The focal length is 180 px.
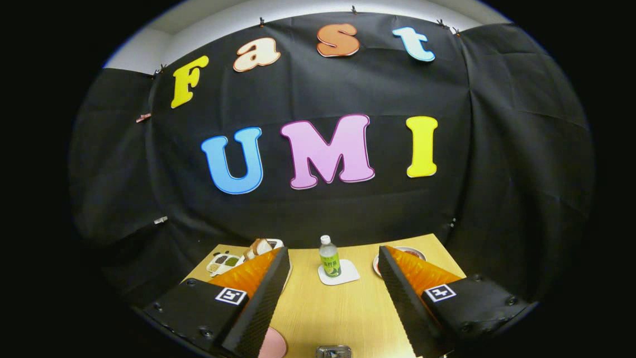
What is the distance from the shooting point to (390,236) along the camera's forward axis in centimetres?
82.5

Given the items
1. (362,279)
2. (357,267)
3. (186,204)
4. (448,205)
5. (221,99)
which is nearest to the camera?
(362,279)

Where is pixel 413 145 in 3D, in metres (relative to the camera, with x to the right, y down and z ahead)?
(0.405, -0.169, 0.698)

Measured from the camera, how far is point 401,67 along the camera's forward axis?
605 millimetres

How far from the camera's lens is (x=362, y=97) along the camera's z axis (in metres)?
0.663

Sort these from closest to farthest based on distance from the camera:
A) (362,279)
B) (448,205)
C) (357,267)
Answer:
(362,279) < (357,267) < (448,205)

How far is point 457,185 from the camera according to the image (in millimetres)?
728

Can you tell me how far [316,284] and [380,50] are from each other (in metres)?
1.140

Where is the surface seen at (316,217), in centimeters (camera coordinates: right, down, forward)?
(-1.1, 20.4, 82.5)

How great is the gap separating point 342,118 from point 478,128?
0.670 meters

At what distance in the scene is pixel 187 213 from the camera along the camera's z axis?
902mm

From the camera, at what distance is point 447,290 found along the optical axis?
0.187 ft

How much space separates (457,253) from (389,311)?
70.7cm

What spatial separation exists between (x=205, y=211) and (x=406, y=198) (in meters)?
1.049

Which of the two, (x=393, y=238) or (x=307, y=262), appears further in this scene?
(x=393, y=238)

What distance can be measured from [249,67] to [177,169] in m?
0.723

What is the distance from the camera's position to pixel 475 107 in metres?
0.577

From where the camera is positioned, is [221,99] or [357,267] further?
[221,99]

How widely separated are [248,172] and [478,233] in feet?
3.912

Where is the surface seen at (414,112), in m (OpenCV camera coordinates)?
(0.406, -0.330, 0.659)

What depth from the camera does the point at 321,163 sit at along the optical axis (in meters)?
0.750

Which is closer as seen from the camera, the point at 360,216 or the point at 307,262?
the point at 307,262

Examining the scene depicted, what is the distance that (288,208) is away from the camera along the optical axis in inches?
32.37
